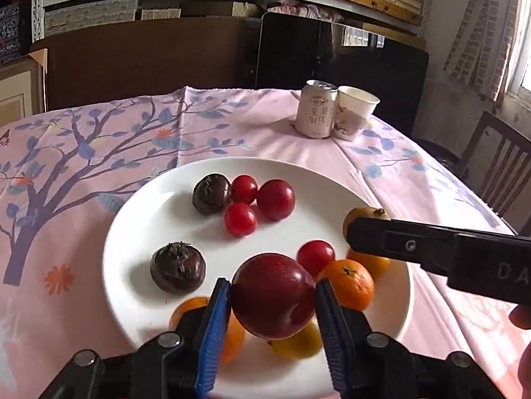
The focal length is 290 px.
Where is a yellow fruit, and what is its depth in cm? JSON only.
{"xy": [300, 345], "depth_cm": 16.2}
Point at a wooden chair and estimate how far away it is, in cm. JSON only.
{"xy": [503, 176], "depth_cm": 68.4}
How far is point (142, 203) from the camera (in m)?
0.241
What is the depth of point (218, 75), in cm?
104.9
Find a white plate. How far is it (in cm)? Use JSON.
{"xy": [137, 245], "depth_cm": 22.0}
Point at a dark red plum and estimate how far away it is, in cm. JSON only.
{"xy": [274, 295], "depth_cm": 11.5}
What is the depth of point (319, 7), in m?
1.108
